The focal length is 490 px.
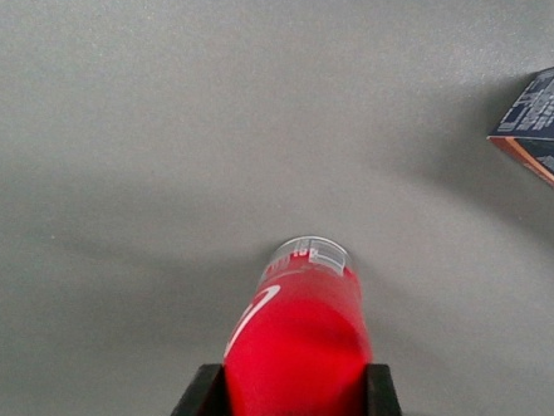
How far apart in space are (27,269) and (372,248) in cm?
19.7

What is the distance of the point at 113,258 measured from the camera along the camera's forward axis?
0.922ft

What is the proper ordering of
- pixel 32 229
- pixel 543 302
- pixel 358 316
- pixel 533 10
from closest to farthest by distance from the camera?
pixel 358 316 < pixel 533 10 < pixel 543 302 < pixel 32 229

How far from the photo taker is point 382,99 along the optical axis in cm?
25.4

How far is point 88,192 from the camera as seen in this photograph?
27.6cm

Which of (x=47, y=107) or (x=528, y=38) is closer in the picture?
(x=528, y=38)

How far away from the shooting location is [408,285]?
26.8 cm

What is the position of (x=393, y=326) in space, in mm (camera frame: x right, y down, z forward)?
(67, 68, 272)

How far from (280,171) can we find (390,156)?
0.196 ft

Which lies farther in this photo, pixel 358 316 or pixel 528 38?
pixel 528 38

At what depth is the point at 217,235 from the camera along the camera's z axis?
273 mm

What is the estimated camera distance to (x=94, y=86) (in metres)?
0.267

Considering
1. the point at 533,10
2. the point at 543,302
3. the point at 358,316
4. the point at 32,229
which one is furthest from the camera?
the point at 32,229

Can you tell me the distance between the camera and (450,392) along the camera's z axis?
0.275 m

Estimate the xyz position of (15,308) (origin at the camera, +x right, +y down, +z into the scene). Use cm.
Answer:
(-15.1, 5.9, 29.1)

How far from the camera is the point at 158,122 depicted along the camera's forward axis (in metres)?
0.267

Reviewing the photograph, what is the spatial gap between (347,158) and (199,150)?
0.080 m

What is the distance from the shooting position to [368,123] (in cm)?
25.7

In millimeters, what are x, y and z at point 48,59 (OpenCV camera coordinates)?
(-120, -78, 267)

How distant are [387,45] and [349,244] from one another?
10.7 cm

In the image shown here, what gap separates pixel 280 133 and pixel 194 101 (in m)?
0.049

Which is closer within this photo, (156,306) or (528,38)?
(528,38)

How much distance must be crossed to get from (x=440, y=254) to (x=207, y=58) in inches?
6.47
